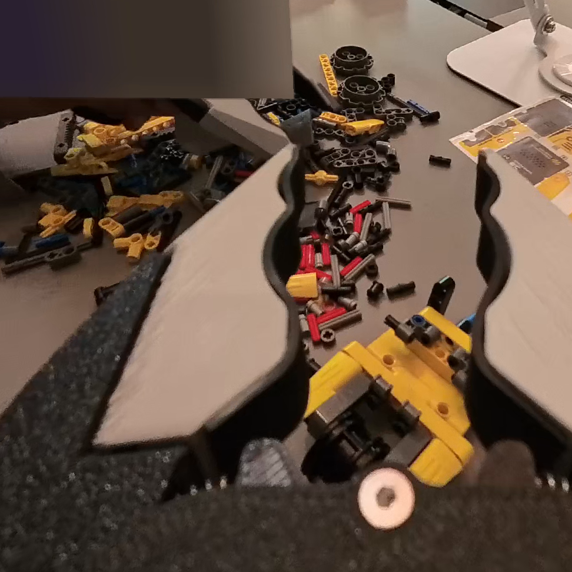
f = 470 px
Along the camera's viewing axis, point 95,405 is 7.7 cm out.
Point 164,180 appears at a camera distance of 33.7 cm.
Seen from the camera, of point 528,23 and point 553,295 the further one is point 528,23.
